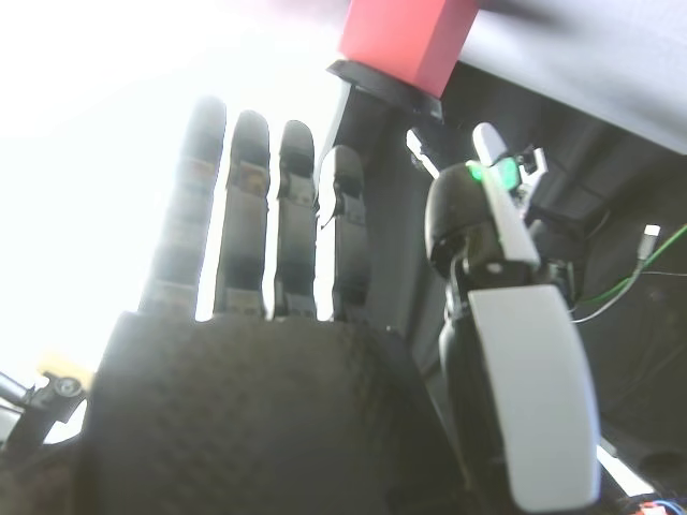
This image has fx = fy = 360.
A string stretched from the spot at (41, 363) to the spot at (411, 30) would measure 46 cm.
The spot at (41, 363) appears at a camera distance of 30 cm.
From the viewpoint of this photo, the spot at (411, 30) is 35 cm away.
